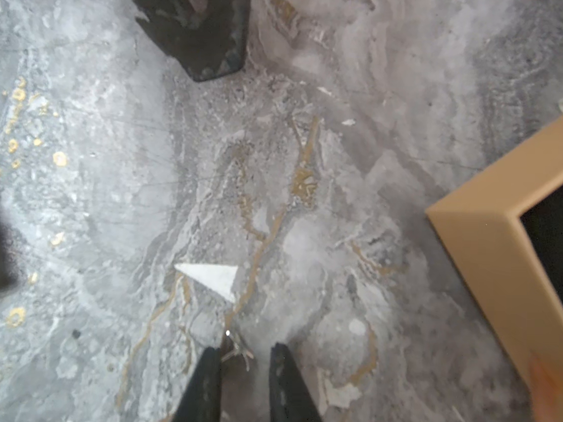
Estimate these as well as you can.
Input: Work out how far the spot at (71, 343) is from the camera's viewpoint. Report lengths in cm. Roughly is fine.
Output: 10 cm.
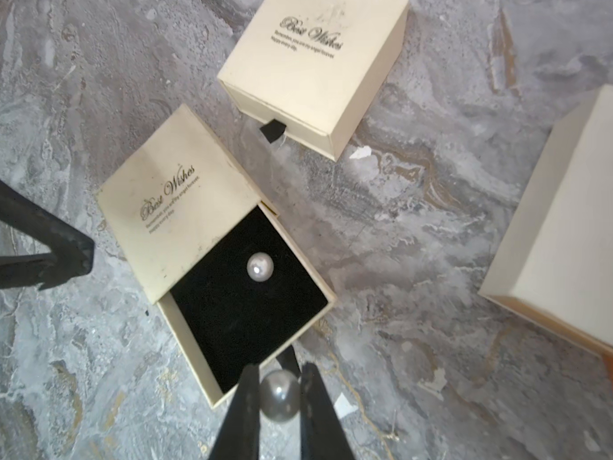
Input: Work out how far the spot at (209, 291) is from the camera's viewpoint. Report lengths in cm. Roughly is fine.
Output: 16 cm.
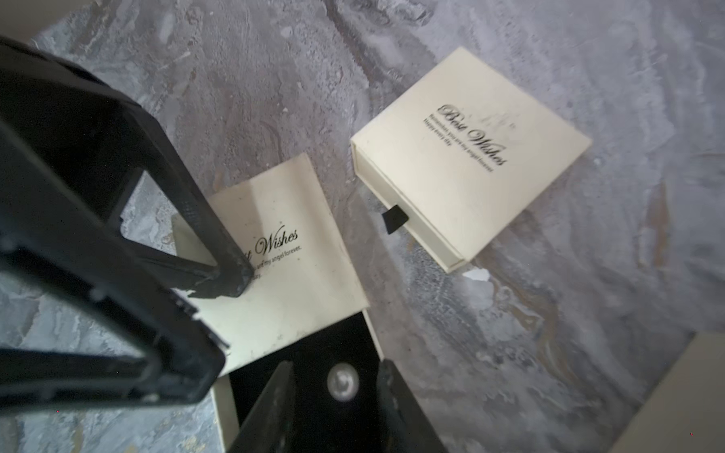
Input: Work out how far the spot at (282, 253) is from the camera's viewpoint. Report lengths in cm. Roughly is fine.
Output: 12 cm.
